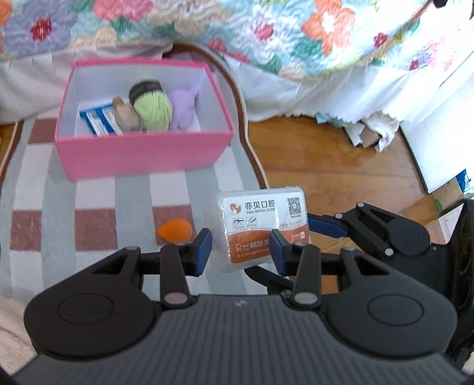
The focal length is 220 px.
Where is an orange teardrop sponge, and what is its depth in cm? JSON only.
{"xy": [175, 232], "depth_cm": 31.5}
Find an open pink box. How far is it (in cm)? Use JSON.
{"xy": [142, 154], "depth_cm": 31.4}
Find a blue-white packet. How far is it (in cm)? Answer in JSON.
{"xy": [99, 119], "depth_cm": 34.3}
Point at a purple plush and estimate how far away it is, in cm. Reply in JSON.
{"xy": [184, 109], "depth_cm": 43.2}
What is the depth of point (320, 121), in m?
0.720
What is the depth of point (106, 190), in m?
0.319
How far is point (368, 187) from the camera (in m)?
0.727
